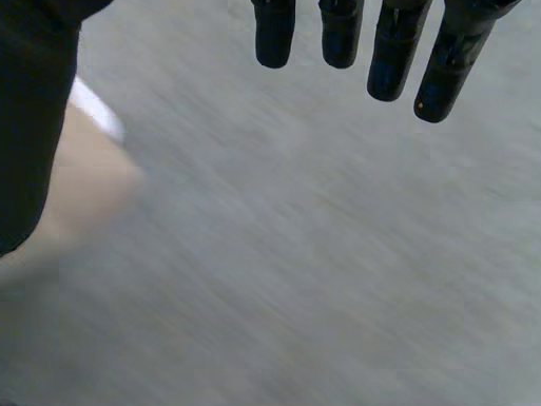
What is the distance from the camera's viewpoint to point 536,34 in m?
0.558

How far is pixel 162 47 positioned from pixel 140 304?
1.423 ft

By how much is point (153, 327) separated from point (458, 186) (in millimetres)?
575

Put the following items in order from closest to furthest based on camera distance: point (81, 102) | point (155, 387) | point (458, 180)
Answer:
point (81, 102)
point (458, 180)
point (155, 387)

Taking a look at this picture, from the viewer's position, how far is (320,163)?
0.627m

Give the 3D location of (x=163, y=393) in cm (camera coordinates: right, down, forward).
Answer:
(-21.8, 39.1, 83.0)

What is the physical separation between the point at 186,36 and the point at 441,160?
407mm

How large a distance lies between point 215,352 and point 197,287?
0.157 meters

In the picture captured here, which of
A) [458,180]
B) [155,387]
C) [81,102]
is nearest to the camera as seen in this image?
[81,102]

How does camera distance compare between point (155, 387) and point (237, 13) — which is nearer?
point (237, 13)

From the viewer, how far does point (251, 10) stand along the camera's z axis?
1.753ft

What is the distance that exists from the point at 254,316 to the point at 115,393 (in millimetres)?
351

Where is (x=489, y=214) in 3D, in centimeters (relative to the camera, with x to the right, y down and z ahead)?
(35.1, 1.9, 67.3)

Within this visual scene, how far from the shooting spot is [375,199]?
2.149ft

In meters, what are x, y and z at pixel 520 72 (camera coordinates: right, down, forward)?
(0.342, -0.179, 0.579)

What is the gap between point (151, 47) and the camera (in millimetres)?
548

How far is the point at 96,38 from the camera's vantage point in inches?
21.25

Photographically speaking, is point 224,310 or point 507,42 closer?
point 507,42

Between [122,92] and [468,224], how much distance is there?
0.567 metres

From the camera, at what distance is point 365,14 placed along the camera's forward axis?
54.4 cm

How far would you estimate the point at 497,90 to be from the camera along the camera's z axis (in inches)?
23.17

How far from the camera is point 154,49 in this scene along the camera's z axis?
549 mm

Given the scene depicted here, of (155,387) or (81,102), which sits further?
(155,387)
